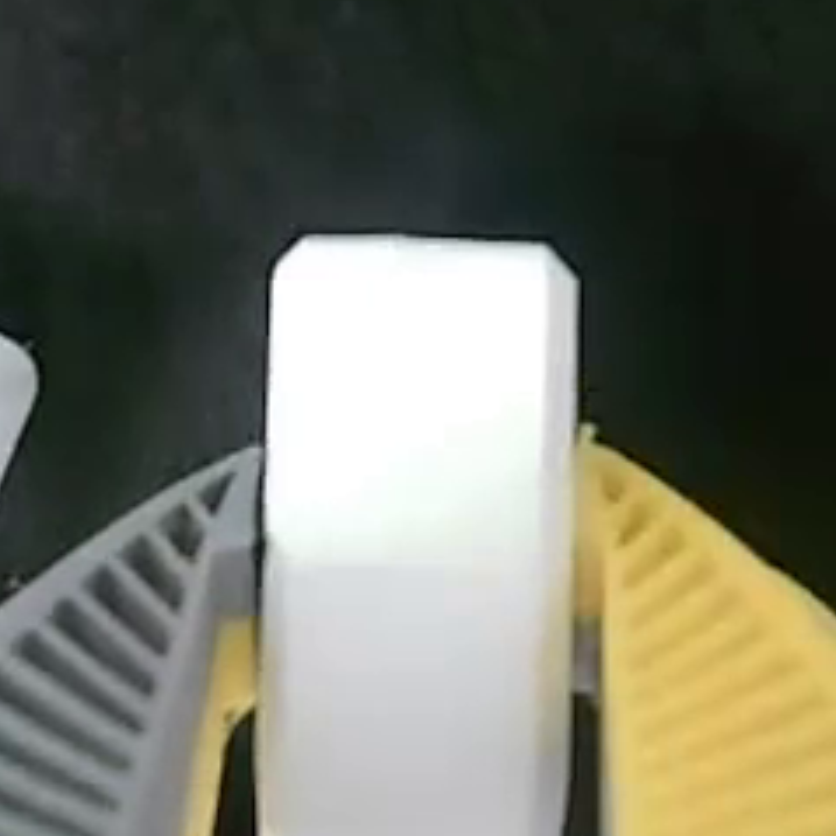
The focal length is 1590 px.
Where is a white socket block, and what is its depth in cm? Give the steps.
Position in the image: (424, 351)
Opposite edges: (264, 652), (568, 659)
Span in pixels = sqrt((568 - 264)**2 + (659 - 652)**2) = 304 px
Physical span ~ 2.1 cm
Depth = focal length * physical span / span in pixels = 1590 * 2.1 / 304 = 11.0 cm
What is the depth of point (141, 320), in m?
0.142
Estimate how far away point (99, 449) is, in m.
0.144
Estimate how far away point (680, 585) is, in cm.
10.8
